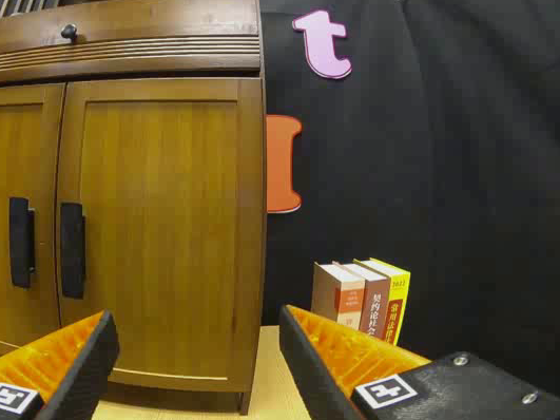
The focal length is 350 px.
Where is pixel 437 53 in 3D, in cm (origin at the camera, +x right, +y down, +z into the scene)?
(58.2, -55.9, 96.7)

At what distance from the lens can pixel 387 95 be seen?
3.269ft

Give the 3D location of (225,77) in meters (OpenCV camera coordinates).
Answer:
(-0.067, -0.198, 0.414)

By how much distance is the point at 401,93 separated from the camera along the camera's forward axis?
99.9 centimetres

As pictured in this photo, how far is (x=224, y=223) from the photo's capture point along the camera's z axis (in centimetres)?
40.7

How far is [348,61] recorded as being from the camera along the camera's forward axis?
984mm

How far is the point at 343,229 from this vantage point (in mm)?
989

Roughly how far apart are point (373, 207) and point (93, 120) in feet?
2.681

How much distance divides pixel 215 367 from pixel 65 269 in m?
0.253

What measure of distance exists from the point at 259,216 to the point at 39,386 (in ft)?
1.117

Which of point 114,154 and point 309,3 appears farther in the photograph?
point 309,3

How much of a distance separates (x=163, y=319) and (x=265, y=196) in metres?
0.224

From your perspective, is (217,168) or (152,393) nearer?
(217,168)

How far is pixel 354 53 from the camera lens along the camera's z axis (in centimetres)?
98.8

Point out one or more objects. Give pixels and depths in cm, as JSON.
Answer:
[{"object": "cabinet", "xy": [186, 232], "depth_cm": 40.3}]

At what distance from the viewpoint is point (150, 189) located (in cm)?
39.6

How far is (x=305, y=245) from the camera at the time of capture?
3.218ft
